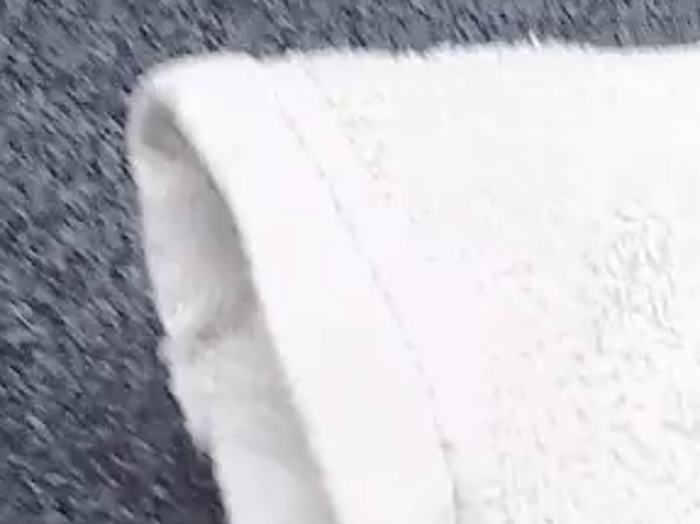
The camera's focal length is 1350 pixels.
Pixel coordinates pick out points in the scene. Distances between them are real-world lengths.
The direct distance between the point at (23, 298) and the point at (130, 74) works out to 0.043 m.
Looking through the camera, the point at (437, 10) is about 0.239 m away.
The 3D distance between the point at (93, 210) and the point at (437, 10) comes to 0.071 m.
The z-distance from the camera to the point at (130, 74) is 0.229 m.
The depth of the point at (62, 154) is 0.224 m.
The point at (23, 298) lies at roughly 0.217 m from the camera.
In the real scene, the point at (62, 154) and the point at (130, 361) are separated by 0.038 m, point to point.
Looking through the camera, the point at (30, 313) is about 0.217 m away.
